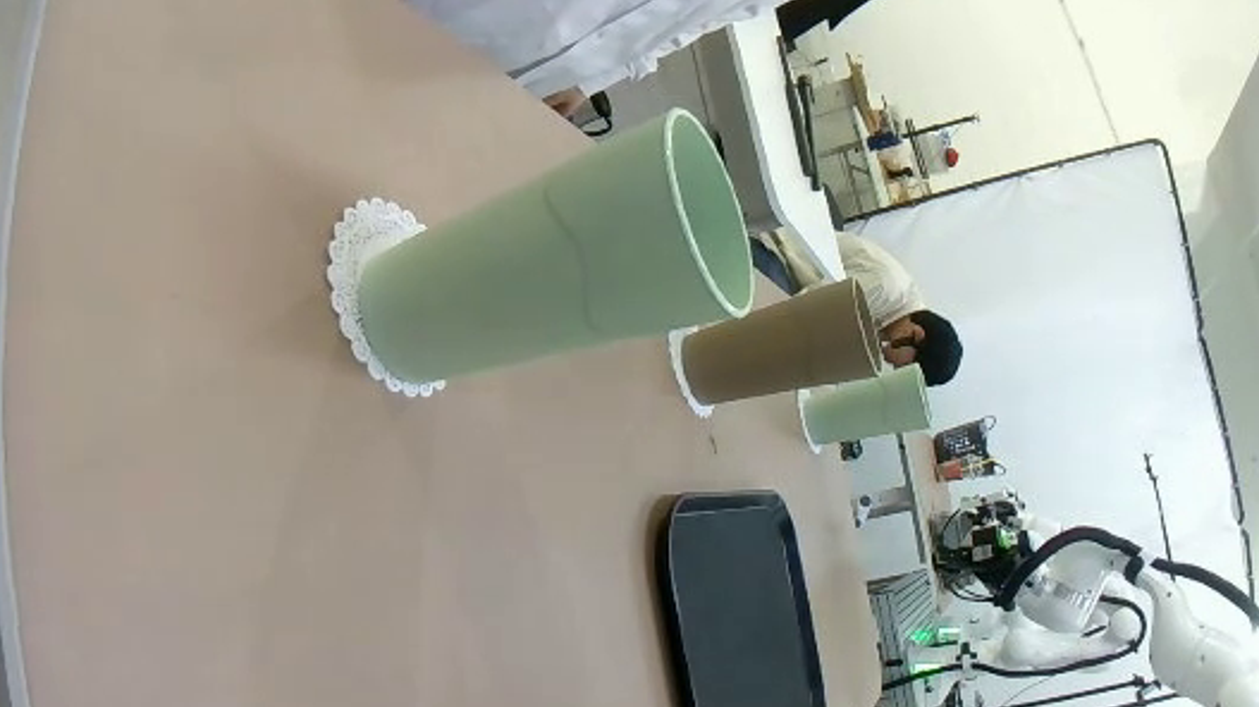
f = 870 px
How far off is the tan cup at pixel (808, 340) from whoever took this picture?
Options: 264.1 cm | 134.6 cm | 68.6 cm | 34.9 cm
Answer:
68.6 cm
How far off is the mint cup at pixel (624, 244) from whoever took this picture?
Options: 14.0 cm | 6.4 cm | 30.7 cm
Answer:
30.7 cm
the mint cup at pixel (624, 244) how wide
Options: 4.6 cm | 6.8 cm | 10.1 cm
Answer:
6.8 cm
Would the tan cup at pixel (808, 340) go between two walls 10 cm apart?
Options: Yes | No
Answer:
Yes
